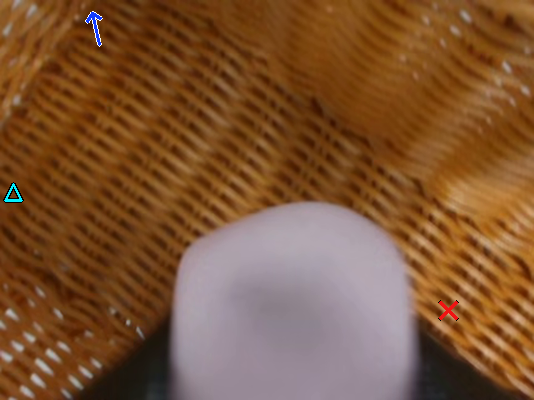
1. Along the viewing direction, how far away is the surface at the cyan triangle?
0.192 meters.
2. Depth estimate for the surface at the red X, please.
0.190 meters.
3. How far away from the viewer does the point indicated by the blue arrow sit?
0.186 meters.
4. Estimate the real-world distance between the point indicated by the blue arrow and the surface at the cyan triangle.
0.073 meters.
